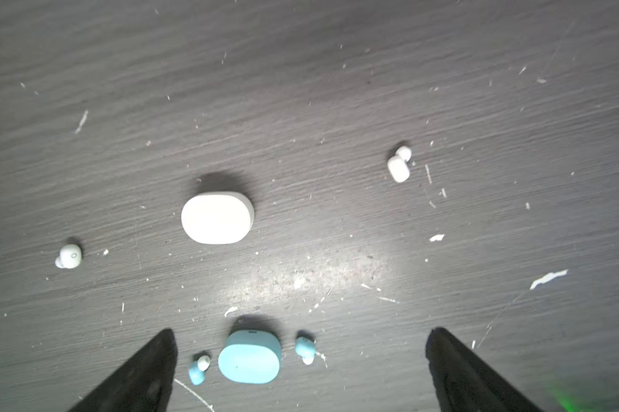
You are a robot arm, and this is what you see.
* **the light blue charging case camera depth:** 24.0 cm
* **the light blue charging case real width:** 5.7 cm
